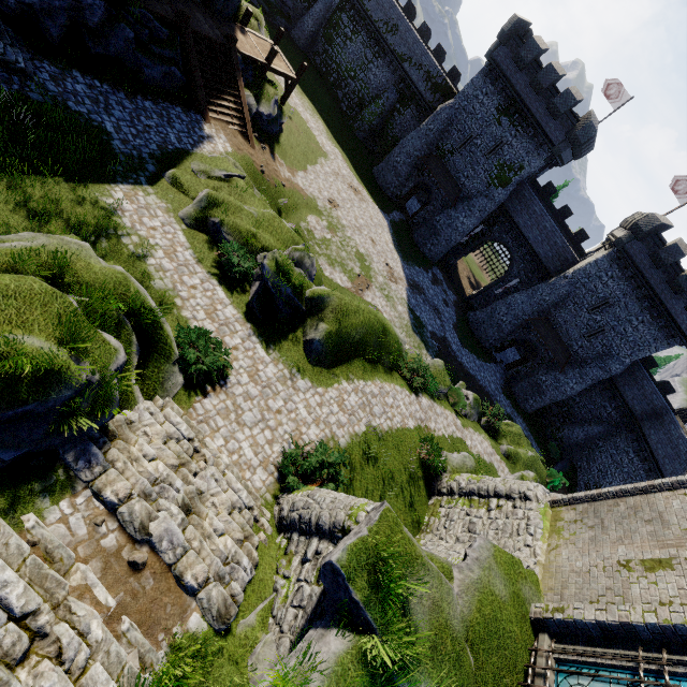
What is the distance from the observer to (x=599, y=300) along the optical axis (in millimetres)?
31266

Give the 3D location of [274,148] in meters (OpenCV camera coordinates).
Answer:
(-5.00, -14.07, 24.81)

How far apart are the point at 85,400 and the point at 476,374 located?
31312mm

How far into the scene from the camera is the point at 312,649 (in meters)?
5.73

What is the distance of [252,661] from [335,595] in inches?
86.8

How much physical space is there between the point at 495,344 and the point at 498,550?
30.7 metres

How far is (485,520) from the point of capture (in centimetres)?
1298

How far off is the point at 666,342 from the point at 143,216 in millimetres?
39427

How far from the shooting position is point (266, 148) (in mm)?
23078

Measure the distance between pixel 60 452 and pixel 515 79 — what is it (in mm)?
39091

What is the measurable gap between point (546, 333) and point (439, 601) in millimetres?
32584

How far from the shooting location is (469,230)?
3559cm

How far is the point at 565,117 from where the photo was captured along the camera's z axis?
93.1 feet

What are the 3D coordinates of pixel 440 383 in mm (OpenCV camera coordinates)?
(6160, 2552, 21781)

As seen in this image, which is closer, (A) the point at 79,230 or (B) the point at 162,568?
(B) the point at 162,568

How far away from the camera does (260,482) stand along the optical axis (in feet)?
34.1

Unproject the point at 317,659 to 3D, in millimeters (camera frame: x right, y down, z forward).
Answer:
(-446, 5360, 5824)

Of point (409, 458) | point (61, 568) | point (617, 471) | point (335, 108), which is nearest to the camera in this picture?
point (61, 568)

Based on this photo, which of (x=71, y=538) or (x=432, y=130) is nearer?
(x=71, y=538)

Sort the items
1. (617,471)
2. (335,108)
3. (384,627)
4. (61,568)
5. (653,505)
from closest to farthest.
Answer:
1. (61,568)
2. (384,627)
3. (653,505)
4. (617,471)
5. (335,108)

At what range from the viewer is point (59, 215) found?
36.4 feet

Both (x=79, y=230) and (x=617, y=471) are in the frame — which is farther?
(x=617, y=471)

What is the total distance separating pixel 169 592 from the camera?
6.48 meters
